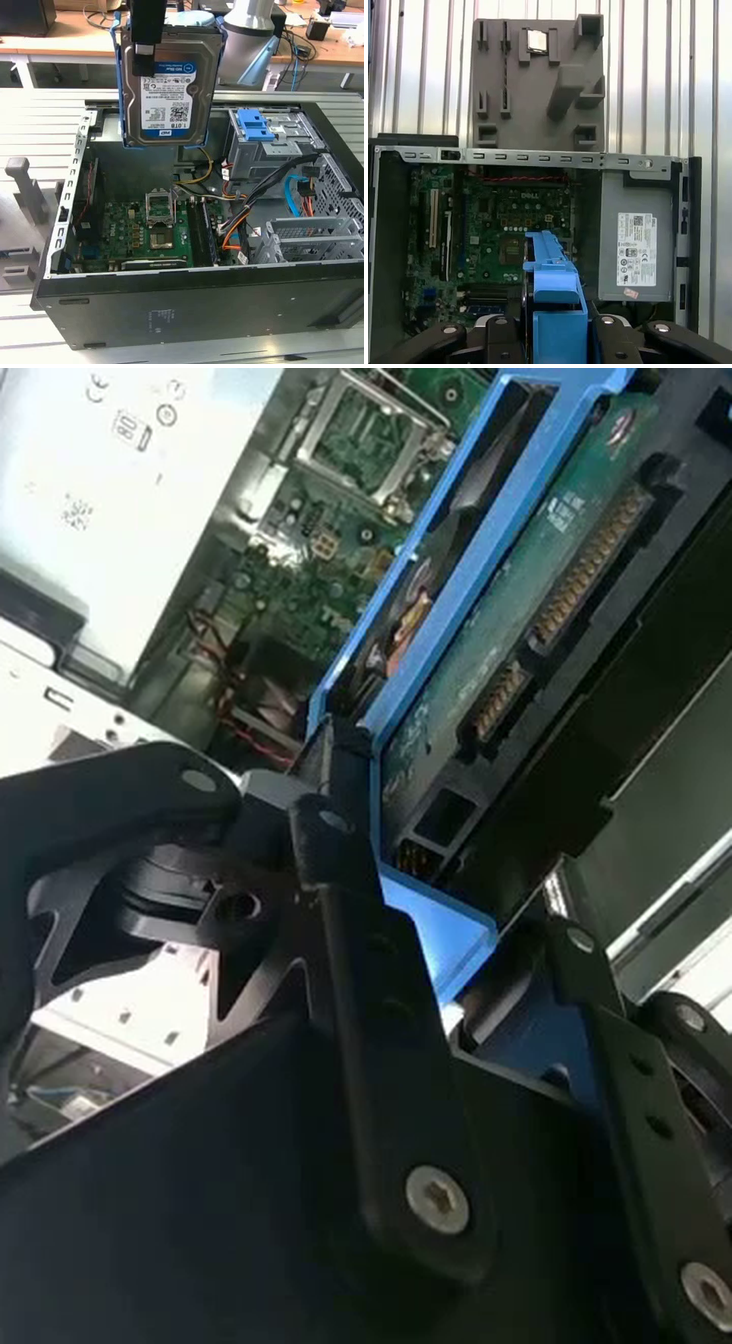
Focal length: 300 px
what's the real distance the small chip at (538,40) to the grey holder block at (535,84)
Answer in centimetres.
Straight line: 7.0 centimetres.
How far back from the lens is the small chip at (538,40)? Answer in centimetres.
Roughly 47.2 centimetres from the viewpoint.
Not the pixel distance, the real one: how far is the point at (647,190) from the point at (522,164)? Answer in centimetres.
Estimated: 13.7 centimetres.
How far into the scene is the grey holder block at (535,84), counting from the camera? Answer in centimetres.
Somewhere near 47.6 centimetres.
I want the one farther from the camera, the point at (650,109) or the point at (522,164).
The point at (650,109), it's more distant.
